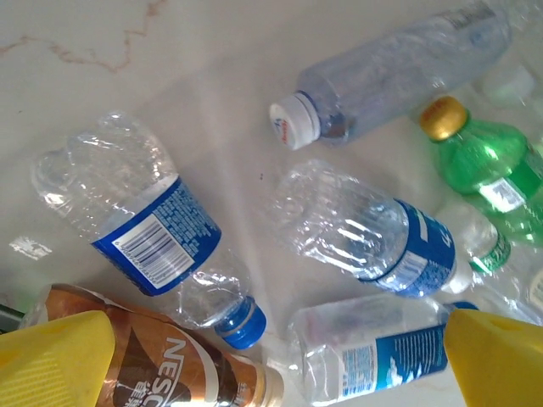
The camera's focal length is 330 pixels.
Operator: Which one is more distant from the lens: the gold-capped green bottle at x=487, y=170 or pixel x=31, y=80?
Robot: the gold-capped green bottle at x=487, y=170
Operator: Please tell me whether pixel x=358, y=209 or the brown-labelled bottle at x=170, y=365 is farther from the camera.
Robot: pixel x=358, y=209
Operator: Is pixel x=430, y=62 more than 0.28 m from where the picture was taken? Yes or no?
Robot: no
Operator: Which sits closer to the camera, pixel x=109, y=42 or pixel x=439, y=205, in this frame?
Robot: pixel x=109, y=42
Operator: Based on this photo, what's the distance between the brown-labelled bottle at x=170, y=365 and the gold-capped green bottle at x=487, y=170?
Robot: 0.247 m
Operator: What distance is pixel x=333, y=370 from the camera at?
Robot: 0.215 m
